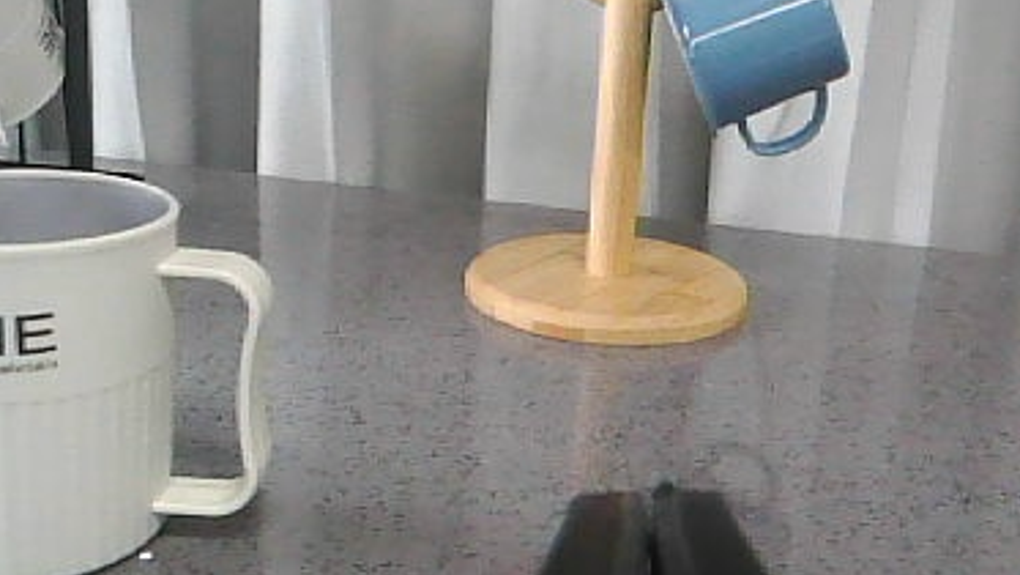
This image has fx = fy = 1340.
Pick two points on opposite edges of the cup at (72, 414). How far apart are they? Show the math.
Physical size ≈ 11.9 cm
Opposite edges: (47, 171), (89, 571)
Size in the image = √((89 - 47)² + (571 - 171)²) = 402 px
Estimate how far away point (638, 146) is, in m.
0.609
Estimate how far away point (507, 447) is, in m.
0.469
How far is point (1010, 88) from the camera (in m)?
0.750
